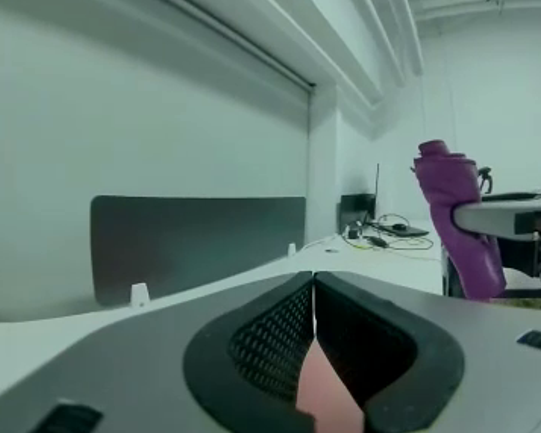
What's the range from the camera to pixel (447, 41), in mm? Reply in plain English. The estimated depth of pixel (447, 41) from the camera is 1449 millimetres.
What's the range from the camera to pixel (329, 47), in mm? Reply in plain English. The estimated depth of pixel (329, 47) from the camera is 1173 millimetres.
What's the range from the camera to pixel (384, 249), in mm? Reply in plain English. The estimated depth of pixel (384, 249) from the camera is 1047 millimetres.
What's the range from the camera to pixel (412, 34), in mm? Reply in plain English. The estimated depth of pixel (412, 34) from the camera is 899 millimetres.
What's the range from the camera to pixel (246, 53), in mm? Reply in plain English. The estimated depth of pixel (246, 53) from the camera is 940 millimetres.
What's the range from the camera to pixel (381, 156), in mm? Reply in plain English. The estimated depth of pixel (381, 156) from the camera is 2114 millimetres.
